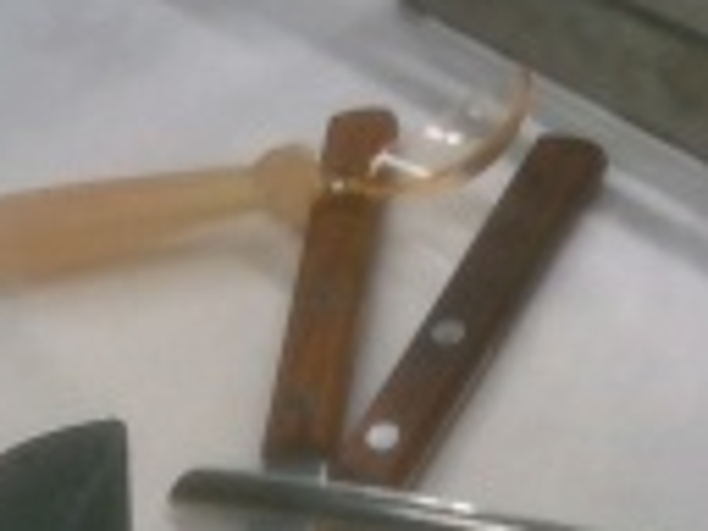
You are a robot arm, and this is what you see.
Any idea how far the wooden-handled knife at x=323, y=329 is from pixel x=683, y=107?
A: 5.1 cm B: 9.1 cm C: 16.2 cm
B
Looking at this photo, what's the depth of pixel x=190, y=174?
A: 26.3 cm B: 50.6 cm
A
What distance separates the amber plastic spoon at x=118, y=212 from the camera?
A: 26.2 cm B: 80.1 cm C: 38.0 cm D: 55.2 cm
A
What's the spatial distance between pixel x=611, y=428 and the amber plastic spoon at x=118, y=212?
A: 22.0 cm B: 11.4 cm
B
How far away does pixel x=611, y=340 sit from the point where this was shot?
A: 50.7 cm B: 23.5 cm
B
